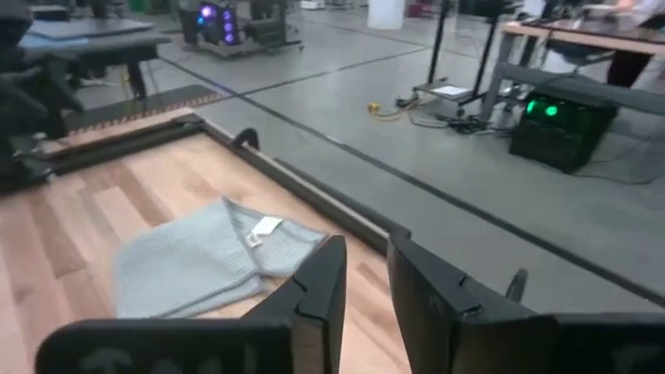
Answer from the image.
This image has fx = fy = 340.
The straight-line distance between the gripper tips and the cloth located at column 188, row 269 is 42.0 centimeters.
